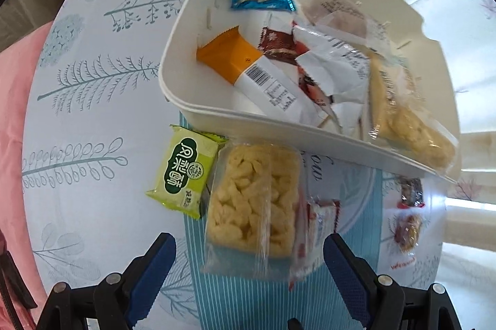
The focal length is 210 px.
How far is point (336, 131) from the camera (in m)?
0.199
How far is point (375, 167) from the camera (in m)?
0.211
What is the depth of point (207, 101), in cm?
17.2
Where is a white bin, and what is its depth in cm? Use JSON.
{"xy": [207, 100], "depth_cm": 17.2}
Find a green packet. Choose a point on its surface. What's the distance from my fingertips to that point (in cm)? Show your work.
Where the fingertips would meet: at (247, 235), depth ≈ 13.1 cm
Green packet: at (186, 165), depth ≈ 15.7 cm
Forward = object depth − fingertip depth = 15.7 − 13.1 = 2.6 cm
Right of the fingertips ≈ -4.6 cm
Down from the fingertips ≈ -4.6 cm
Total distance = √(forward² + right² + down²) = √(2.6² + (-4.6)² + (-4.6)²) = 7.0 cm
